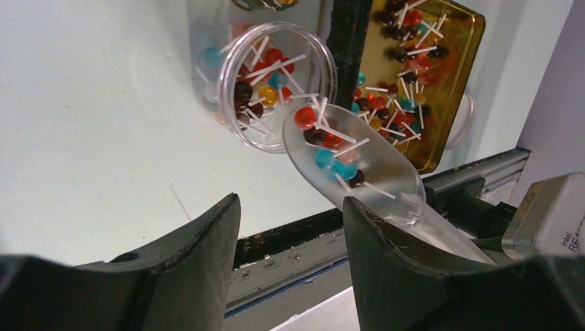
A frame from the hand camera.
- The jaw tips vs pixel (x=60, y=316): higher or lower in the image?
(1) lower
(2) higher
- 2
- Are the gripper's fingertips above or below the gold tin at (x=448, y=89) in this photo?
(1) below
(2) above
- 1
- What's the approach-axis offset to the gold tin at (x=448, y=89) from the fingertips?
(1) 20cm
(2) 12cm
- 1
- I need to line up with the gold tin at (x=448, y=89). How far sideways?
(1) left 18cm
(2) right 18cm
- 2
